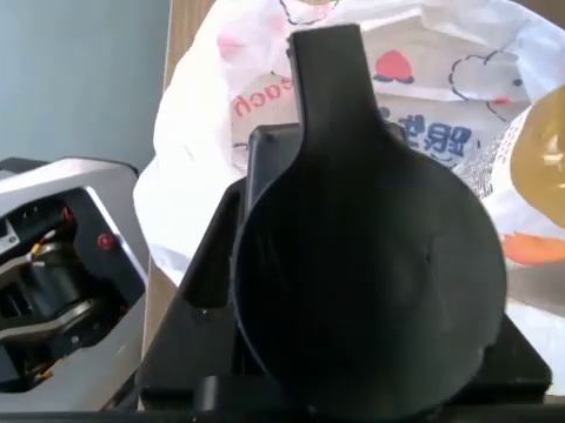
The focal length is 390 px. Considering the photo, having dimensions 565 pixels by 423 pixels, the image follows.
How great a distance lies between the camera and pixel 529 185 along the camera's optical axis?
15.0 cm

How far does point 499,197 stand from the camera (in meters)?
0.167

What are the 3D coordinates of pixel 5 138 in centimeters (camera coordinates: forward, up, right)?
(112.2, 21.7, -81.7)

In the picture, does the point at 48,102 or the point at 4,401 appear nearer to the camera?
the point at 4,401

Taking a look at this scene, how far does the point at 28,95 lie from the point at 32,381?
818 mm

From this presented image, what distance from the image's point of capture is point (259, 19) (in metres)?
0.240

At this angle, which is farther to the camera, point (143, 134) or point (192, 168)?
point (143, 134)

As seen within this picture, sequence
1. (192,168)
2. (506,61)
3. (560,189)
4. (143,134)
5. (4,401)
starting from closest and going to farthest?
(560,189), (192,168), (506,61), (4,401), (143,134)

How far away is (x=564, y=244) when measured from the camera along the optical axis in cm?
16.7

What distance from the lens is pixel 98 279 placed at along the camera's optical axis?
854 mm

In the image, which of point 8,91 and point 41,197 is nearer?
point 41,197

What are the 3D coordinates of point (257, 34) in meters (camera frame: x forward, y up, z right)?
(0.242, 0.112, -0.016)

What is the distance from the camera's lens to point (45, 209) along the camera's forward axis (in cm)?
85.1

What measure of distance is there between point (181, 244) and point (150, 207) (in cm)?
3.3

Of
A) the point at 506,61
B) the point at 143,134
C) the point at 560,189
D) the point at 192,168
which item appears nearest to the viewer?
the point at 560,189

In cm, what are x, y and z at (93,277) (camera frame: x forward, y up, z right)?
(85.8, -14.9, -42.2)

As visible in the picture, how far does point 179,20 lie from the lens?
32.0 cm

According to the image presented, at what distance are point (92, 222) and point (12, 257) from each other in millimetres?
177

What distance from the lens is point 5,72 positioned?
3.836 ft

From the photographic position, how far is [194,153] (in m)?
0.189

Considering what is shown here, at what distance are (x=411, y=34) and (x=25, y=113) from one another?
1.229 metres

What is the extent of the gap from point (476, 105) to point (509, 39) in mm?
46

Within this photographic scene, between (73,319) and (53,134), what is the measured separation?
587 millimetres
